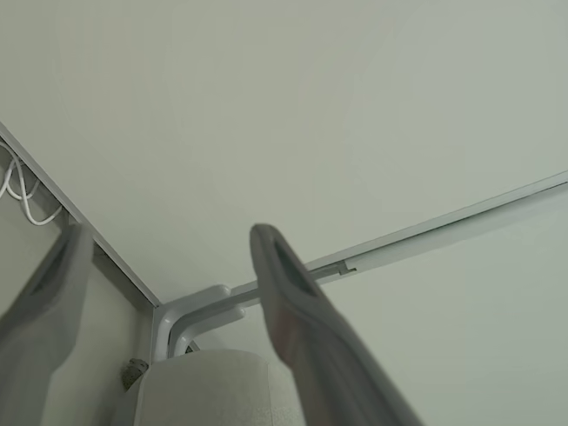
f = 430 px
Say the depth of the spot at 401,362. Answer in inches. About 46.2 inches.
Check: the spot at 484,4 nearer than 40 inches to camera? Yes.
How much is the distance from the spot at 484,4 to the spot at 457,45? Answer in inches. About 2.4 inches.
Is the spot at 177,296 further away from the camera than the spot at 408,125? Yes.
What's the distance to the spot at 227,119 from the camera position? Answer in inches. About 27.8 inches.
How far would I have to move to get from the spot at 177,296 to the spot at 408,125 in a straight line? Answer in inches. About 23.3 inches.
So how far away from us is the spot at 457,45 in this picture? Answer in inches. About 27.3 inches.
